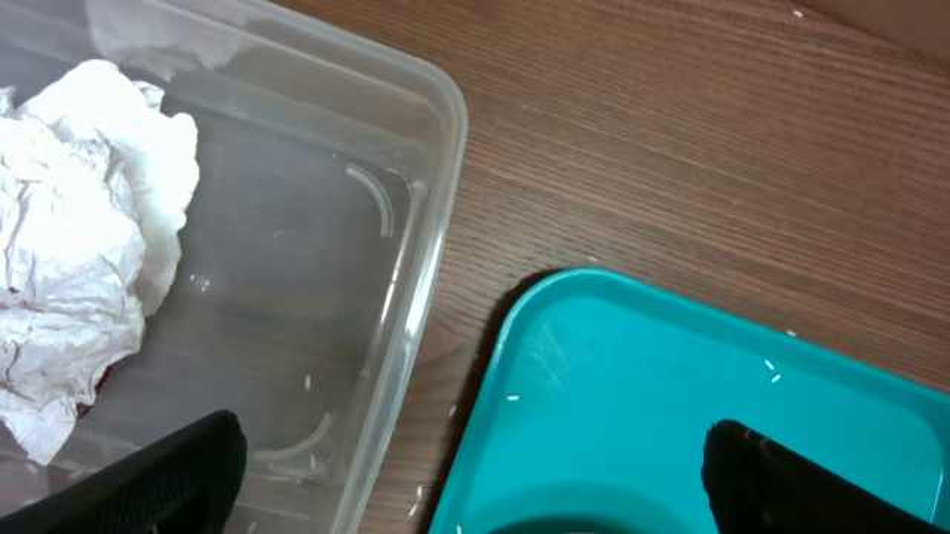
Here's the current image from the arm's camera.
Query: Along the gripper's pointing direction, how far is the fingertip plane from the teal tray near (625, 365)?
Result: 14.1 cm
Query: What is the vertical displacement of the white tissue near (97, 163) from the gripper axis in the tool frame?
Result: 2.8 cm up
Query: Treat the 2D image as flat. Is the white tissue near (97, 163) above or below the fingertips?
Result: above
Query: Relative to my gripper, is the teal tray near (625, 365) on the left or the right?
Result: right
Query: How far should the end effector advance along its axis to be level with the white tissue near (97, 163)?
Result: 11.0 cm
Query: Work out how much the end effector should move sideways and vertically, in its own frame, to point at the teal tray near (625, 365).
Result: 8.1 cm right / 9.0 cm down
